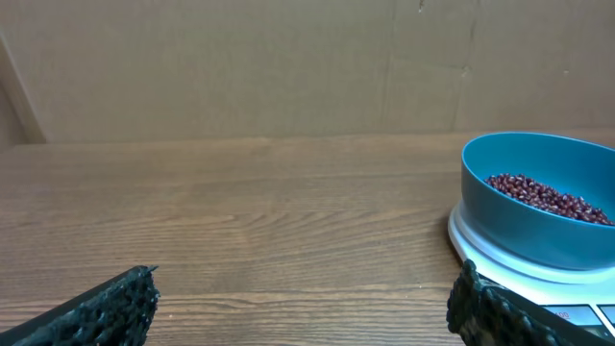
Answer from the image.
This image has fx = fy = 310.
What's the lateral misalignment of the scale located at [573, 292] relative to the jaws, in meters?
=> 0.224 meters right
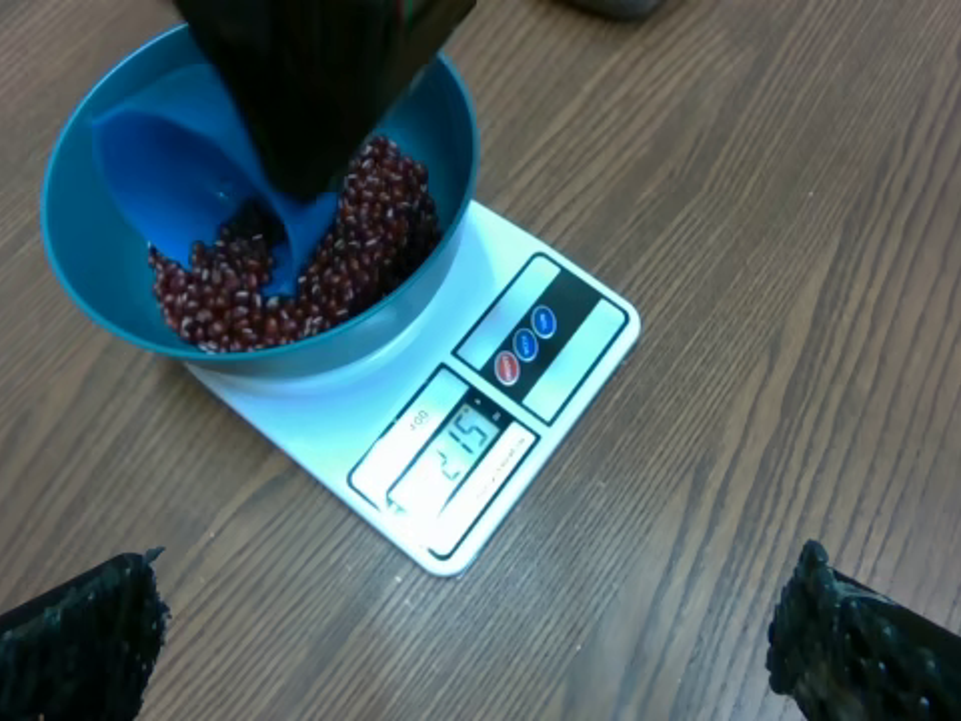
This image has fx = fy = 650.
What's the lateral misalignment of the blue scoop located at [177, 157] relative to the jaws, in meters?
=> 0.117 meters left
